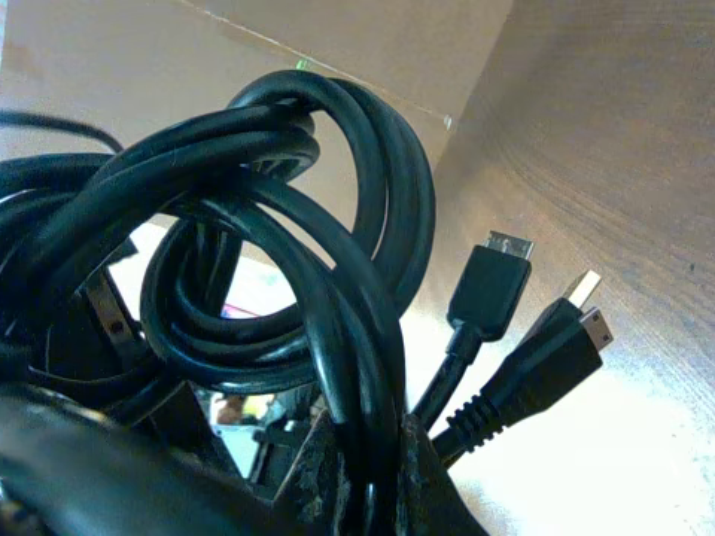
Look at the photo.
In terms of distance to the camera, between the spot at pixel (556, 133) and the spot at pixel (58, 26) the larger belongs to the spot at pixel (58, 26).
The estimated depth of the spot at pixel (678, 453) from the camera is 0.235 m.
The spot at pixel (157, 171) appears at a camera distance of 0.102 m.
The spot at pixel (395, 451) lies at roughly 0.084 m from the camera.
